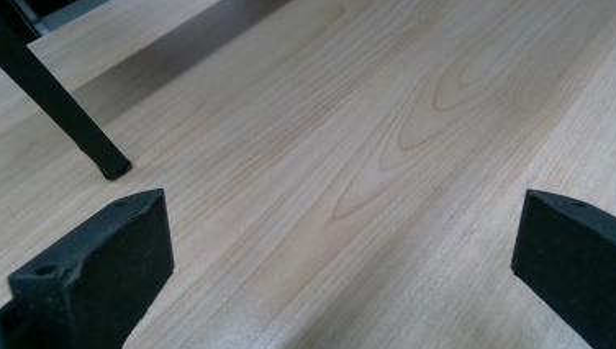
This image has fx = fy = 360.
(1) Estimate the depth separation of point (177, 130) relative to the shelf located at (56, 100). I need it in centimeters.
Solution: 8.4 cm
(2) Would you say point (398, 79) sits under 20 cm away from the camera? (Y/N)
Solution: N
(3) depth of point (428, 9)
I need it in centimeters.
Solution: 38.3 cm
